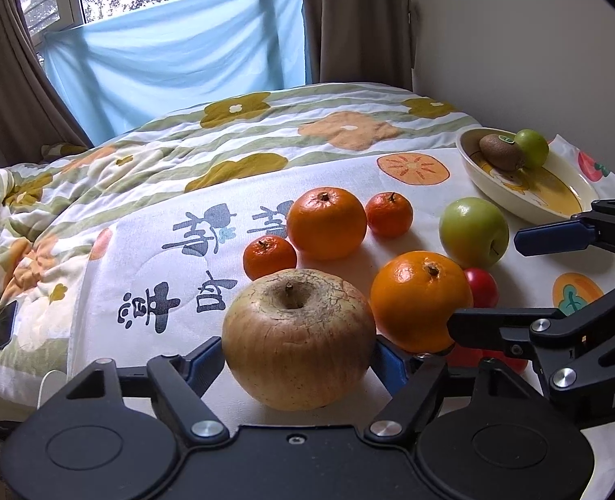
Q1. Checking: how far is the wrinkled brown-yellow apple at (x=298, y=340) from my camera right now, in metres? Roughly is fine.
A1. 0.11

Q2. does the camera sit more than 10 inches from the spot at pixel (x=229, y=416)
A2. No.

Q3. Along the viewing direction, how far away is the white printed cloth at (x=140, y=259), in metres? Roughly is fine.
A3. 0.24

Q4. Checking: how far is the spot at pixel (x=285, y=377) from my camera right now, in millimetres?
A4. 108

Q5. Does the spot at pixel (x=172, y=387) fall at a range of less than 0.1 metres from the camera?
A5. Yes.

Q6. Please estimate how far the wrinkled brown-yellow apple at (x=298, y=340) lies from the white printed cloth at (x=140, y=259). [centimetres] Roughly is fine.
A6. 20

